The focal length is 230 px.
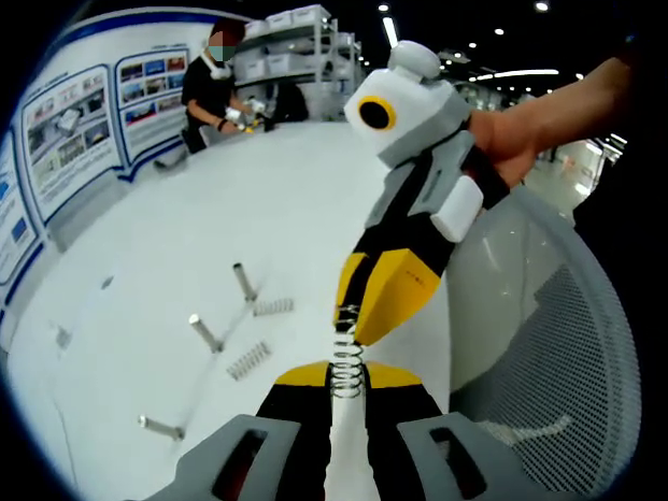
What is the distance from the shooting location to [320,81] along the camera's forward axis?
1709 millimetres

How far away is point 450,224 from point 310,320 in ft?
0.644

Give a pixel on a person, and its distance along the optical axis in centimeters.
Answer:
(215, 89), 98.2 centimeters

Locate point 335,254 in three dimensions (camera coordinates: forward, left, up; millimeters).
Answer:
(337, -2, -6)

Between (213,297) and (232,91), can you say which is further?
(232,91)

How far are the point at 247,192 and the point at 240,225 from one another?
5.98 inches

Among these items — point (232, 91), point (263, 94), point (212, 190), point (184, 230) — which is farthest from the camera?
point (263, 94)

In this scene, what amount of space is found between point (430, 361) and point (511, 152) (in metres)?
0.213

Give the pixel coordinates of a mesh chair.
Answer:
(553,347)

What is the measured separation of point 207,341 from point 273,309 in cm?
9.0

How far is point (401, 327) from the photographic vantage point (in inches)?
9.34

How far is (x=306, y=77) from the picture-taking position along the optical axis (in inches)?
75.36

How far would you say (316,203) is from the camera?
0.461 m

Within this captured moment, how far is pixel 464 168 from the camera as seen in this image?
0.103 metres

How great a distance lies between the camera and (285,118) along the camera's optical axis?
203.7 centimetres

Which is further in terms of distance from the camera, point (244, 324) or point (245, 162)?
point (245, 162)

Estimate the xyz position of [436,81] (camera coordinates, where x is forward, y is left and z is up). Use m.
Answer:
(0.113, -0.069, 0.118)

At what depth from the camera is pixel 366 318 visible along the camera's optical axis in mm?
98

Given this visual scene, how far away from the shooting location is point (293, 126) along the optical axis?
4.552 feet
